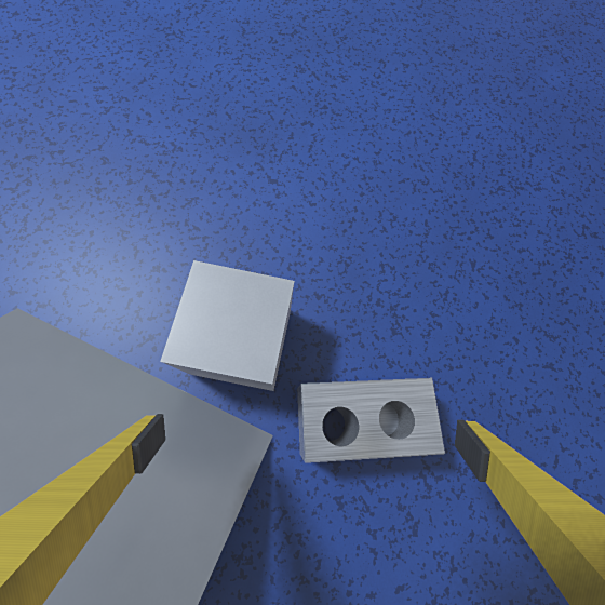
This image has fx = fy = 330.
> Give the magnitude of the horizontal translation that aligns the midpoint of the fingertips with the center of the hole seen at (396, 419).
42 millimetres
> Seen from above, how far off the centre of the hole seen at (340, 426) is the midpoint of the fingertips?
17 millimetres
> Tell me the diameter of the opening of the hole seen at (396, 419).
16 millimetres
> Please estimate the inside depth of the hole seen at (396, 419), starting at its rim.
20 millimetres
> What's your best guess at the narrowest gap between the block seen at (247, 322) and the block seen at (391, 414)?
12 millimetres
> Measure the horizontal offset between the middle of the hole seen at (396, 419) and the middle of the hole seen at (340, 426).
25 millimetres
